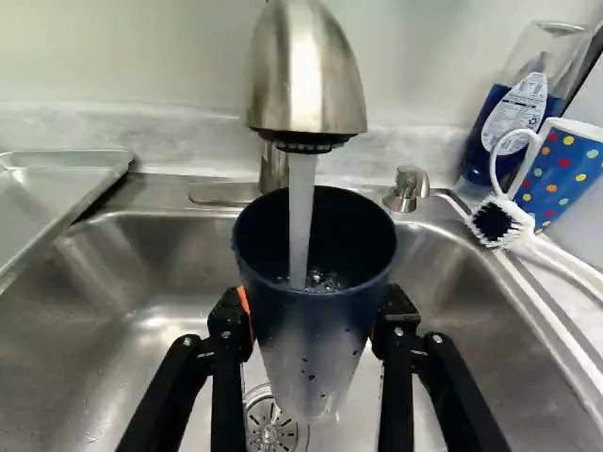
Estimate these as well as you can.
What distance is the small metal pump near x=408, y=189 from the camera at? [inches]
13.1 in.
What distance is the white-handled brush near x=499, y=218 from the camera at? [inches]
11.0 in.
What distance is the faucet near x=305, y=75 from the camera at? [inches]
3.2 in.
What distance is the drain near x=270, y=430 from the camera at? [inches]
11.8 in.
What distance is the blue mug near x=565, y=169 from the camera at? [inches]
10.1 in.
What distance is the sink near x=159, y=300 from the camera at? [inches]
15.0 in.
